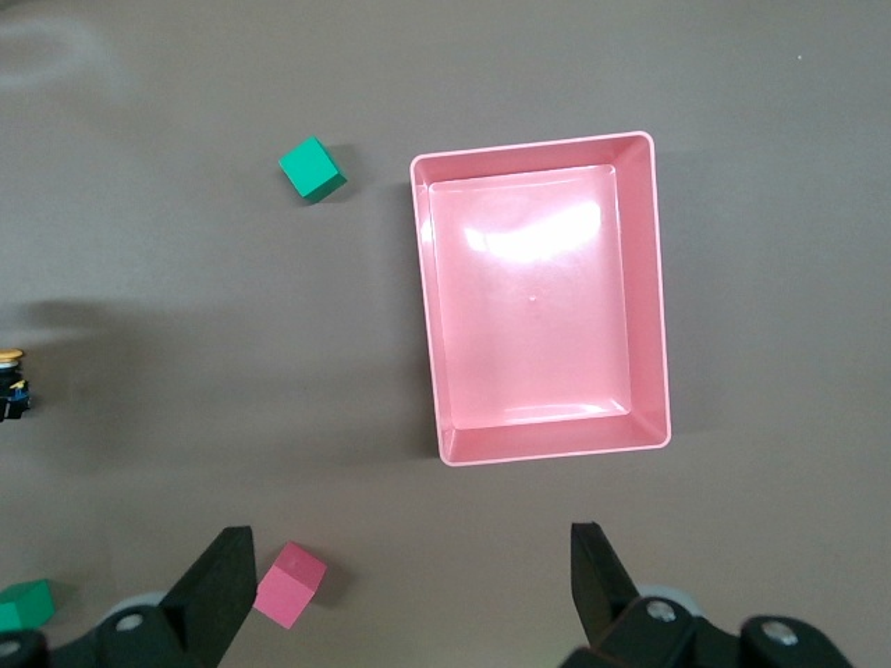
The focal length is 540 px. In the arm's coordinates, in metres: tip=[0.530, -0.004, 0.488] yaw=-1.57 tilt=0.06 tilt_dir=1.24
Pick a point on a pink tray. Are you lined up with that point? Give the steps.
Pink tray: pixel (657, 279)
Going straight down, the gripper lands at: (460, 346)
Error right in the picture ≈ 0.200 m
Error up in the picture ≈ 0.079 m
Picture right, in the arm's axes = (cos(yaw), sin(yaw)) = (cos(-1.57), sin(-1.57)) = (0.001, -1.000)
Picture up, in the arm's axes = (-sin(yaw), cos(yaw)) = (1.000, 0.001)
Move = error right × picture right + error up × picture up = 0.200 × (0.001, -1.000) + 0.079 × (1.000, 0.001) = (0.079, -0.200) m
Goal = tip + move = (0.530, -0.004) + (0.079, -0.200) = (0.609, -0.204) m
Distance to move = √(0.079² + (-0.200)²) = 0.215 m
Lined up (within 0.02 m)? 0.215 ≥ 0.02, so no
